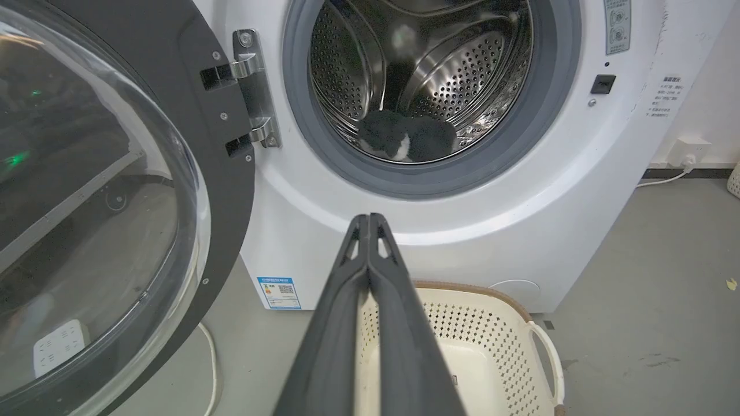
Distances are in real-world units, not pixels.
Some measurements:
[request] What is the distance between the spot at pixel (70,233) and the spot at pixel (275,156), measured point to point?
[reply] Approximately 9.4 inches
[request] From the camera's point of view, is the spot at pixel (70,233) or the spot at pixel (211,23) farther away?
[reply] The spot at pixel (211,23)
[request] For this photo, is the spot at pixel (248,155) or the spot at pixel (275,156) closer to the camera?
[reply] The spot at pixel (248,155)
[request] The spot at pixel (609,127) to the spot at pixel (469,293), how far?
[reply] Approximately 12.7 inches
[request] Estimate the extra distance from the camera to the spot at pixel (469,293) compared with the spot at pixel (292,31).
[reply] Approximately 7.5 inches
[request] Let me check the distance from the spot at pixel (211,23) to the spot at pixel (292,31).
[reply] Approximately 3.4 inches
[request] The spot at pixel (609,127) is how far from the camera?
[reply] Approximately 14.1 inches
